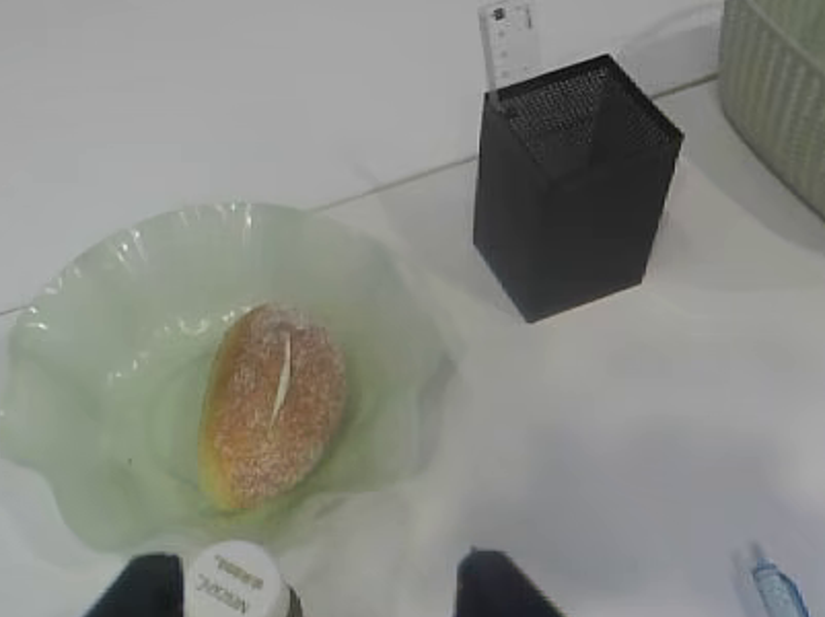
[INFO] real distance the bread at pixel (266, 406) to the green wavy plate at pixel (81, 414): 11.3 centimeters
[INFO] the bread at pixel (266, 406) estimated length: 9.8 centimeters
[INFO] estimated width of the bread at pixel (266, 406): 6.6 centimeters
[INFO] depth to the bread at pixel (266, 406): 46.7 centimeters
